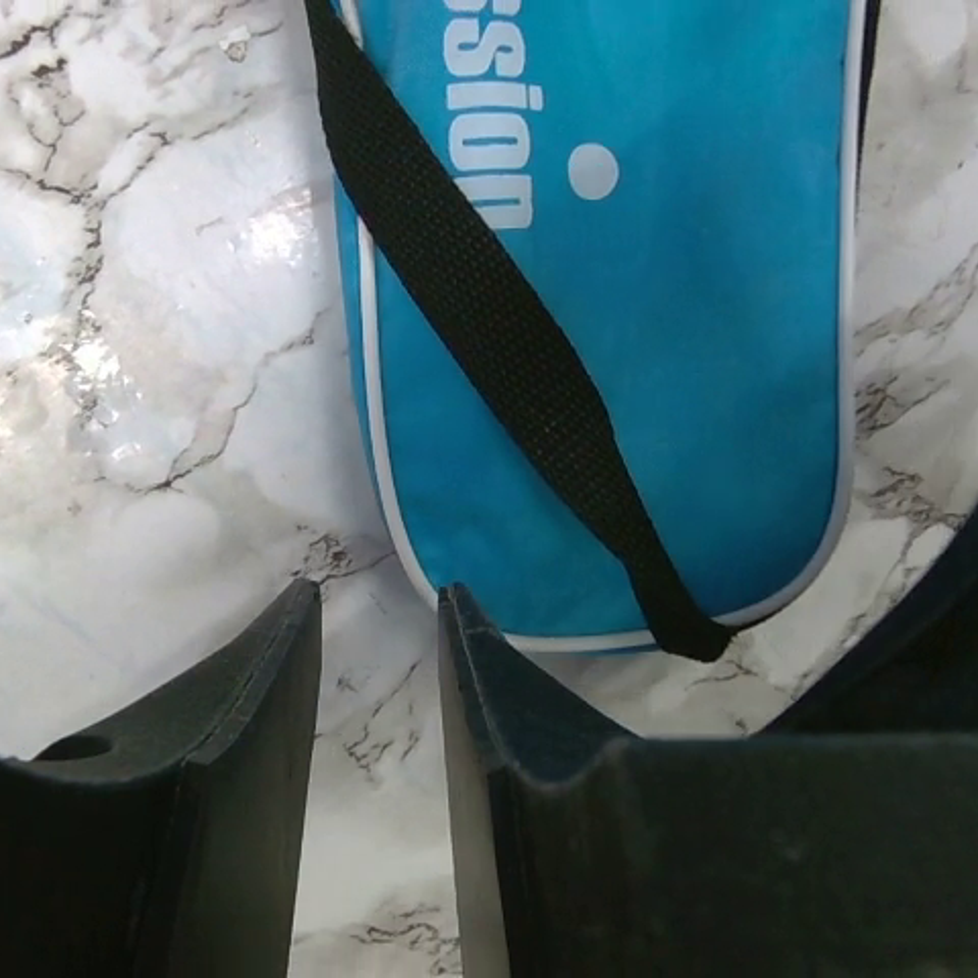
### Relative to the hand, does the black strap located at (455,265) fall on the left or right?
Right!

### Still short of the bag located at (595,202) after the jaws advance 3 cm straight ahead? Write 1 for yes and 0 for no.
1

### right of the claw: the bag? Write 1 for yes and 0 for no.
1

